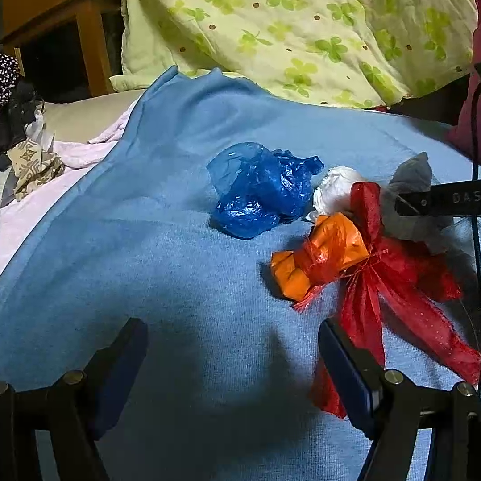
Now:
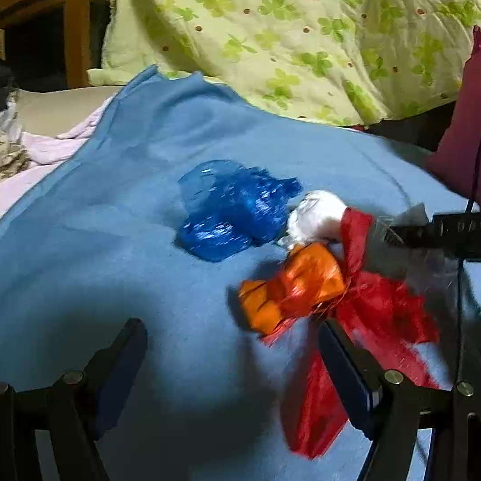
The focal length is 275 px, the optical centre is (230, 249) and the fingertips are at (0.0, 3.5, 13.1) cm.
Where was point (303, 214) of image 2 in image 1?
[327, 189]
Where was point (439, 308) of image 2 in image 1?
[461, 266]
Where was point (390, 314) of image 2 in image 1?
[412, 275]
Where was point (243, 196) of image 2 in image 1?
[267, 174]
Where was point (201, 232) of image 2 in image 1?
[232, 211]
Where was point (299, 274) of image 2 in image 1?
[323, 243]
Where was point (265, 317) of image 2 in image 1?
[295, 284]
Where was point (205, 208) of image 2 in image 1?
[233, 189]
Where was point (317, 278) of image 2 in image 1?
[340, 245]
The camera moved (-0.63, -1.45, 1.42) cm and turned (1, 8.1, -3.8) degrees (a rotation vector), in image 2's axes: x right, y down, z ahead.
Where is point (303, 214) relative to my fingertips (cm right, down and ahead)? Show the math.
In image 1: (327, 189)
Lens distortion: too large to triangulate
Depth by eye ≈ 23.4 cm
Right of the camera ≈ 6.4 cm
Down from the camera ≈ -3.1 cm
Offset = (right, down, depth) - fingertips = (6.4, -3.1, 23.4) - (0.0, 3.5, 13.1) = (6.4, -6.6, 10.3) cm
If I closed now, would that point be between the fingertips? no
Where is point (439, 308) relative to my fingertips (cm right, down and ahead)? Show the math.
In image 1: (461, 266)
Lens distortion: too large to triangulate
Depth by eye ≈ 18.5 cm
Right of the camera ≈ 18.3 cm
Down from the camera ≈ 5.1 cm
Offset = (right, down, depth) - fingertips = (18.3, 5.1, 18.5) - (0.0, 3.5, 13.1) = (18.3, 1.6, 5.4) cm
If I closed now, would that point be between the fingertips? no
